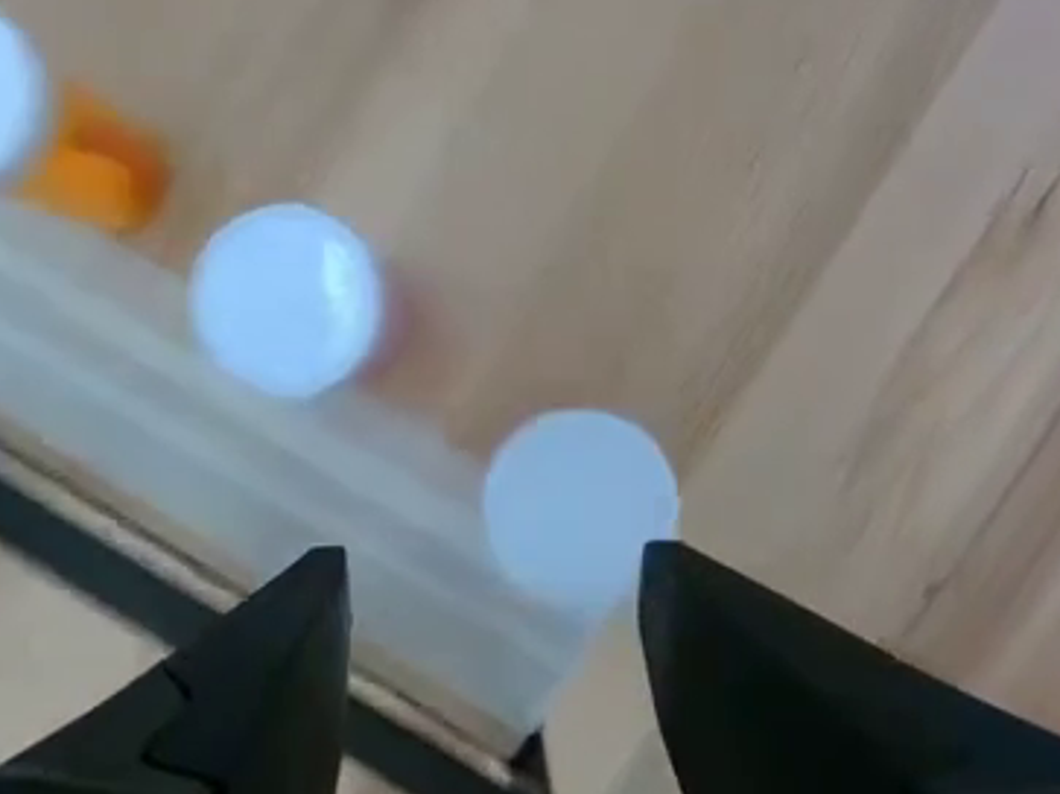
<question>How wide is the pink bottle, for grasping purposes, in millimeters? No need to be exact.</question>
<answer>27</answer>
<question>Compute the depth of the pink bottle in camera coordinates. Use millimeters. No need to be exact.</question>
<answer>128</answer>
